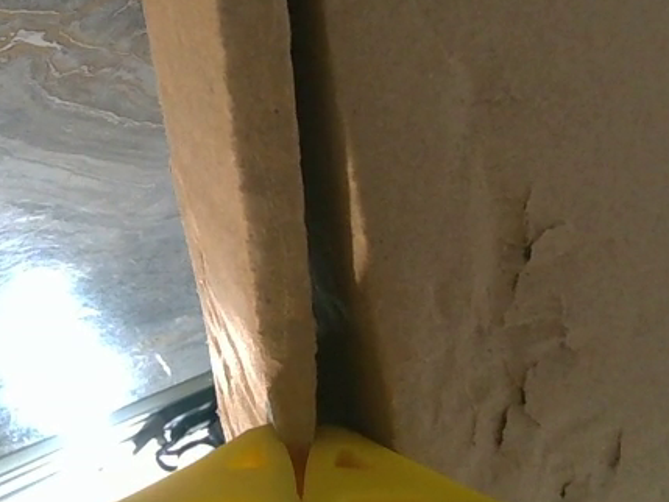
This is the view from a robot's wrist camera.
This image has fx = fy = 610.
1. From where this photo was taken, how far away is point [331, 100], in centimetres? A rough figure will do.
roughly 8cm
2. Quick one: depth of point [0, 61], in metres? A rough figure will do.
roughly 0.12m
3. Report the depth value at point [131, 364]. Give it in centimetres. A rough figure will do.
roughly 34cm
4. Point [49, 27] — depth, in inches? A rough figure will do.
roughly 5in
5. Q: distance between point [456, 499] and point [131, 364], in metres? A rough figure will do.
roughly 0.30m
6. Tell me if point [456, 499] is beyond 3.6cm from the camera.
yes
